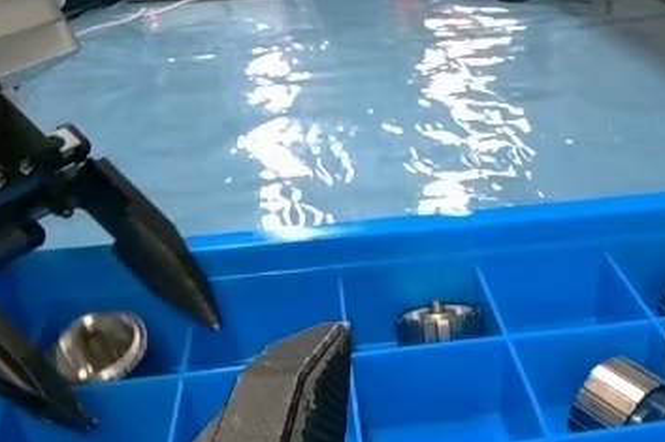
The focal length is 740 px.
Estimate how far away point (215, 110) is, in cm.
54.0
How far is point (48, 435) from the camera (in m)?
0.226
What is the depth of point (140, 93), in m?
0.579
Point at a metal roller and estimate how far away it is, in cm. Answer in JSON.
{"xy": [618, 394], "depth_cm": 22.4}
